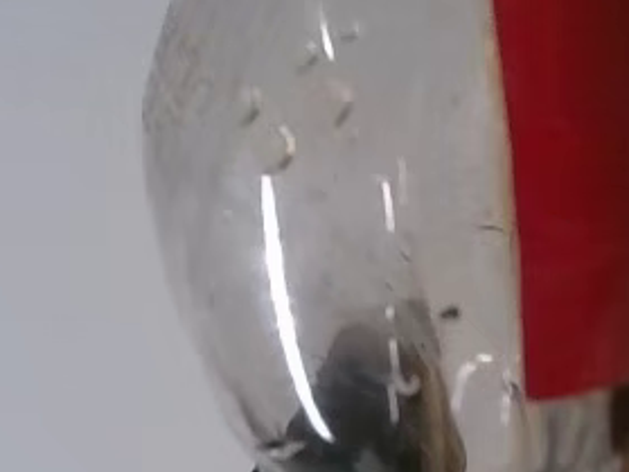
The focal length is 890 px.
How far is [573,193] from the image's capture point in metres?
0.058

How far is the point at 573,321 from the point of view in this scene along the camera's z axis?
0.187 feet

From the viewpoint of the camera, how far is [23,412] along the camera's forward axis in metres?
0.510

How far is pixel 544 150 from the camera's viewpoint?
6.0 cm

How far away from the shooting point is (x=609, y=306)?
56mm
